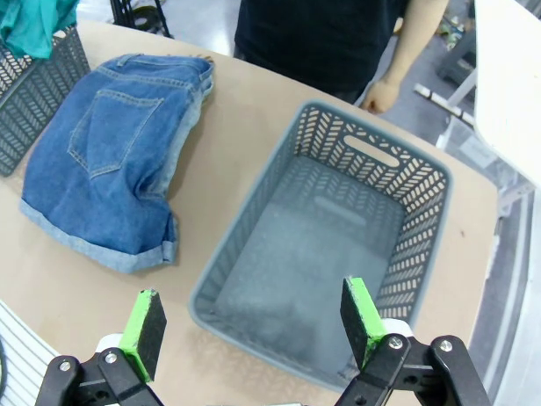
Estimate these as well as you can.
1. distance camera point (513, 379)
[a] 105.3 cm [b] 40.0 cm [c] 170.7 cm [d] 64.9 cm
a
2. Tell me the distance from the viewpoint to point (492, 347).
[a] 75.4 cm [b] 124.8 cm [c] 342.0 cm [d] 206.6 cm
b
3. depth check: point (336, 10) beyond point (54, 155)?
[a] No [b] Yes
b
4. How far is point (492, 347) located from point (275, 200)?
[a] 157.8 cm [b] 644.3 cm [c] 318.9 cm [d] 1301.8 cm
a
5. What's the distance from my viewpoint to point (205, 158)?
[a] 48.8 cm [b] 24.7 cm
a
